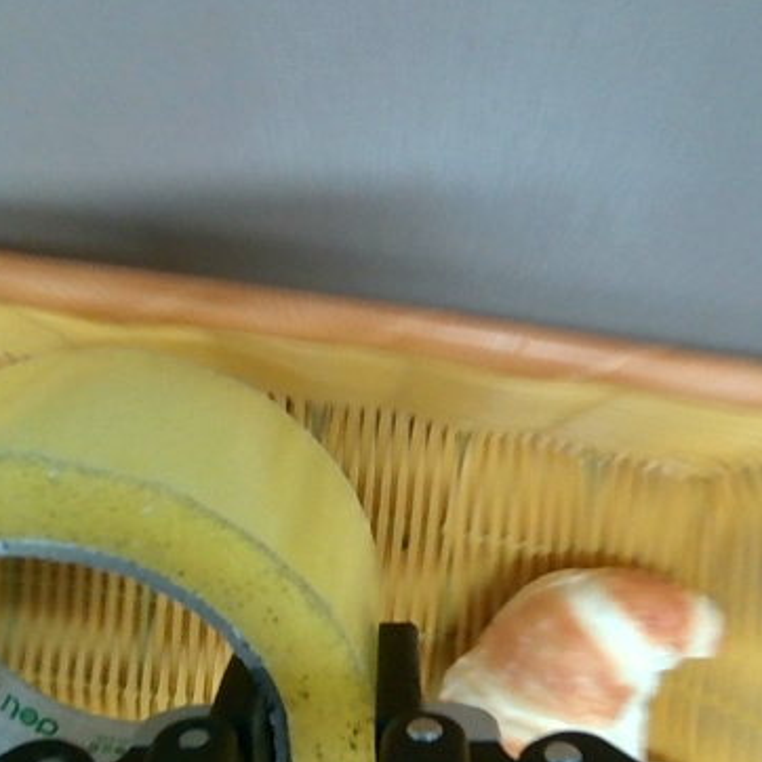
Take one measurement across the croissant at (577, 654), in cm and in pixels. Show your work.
Real size ≈ 4.9 cm
Opposite edges: (503, 605), (652, 704)
Apparent size = sqrt((652 - 503)^2 + (704 - 605)^2) = 179 px
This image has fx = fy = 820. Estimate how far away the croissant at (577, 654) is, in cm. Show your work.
Distance from the camera = focal length * real size / apparent size = 820 * 4.9 / 179 = 22.4 cm
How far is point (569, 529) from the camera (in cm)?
25.2
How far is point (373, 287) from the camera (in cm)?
24.4
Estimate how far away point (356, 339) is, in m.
0.176
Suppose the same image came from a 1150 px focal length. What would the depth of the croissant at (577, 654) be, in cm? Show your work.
Distance from the camera = focal length * real size / apparent size = 1150 * 4.9 / 179 = 31.5 cm
